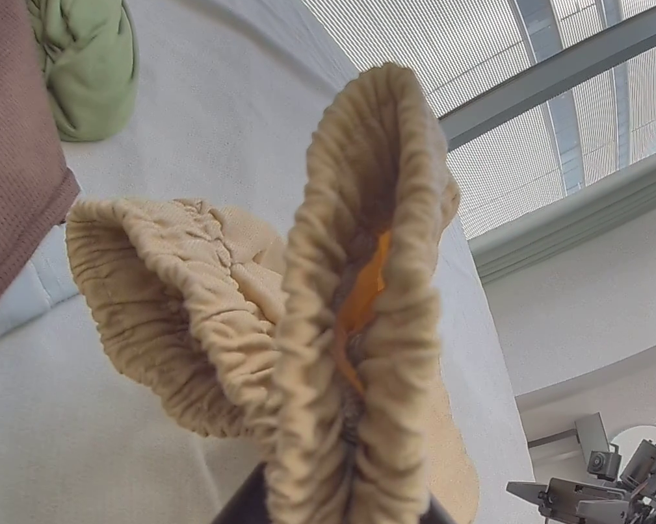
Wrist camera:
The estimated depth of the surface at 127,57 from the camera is 0.17 m.
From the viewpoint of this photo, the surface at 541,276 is 1.94 m away.
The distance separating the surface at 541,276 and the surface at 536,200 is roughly 0.51 m.
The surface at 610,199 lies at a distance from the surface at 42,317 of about 2.29 m.
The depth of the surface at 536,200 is 1.75 m.
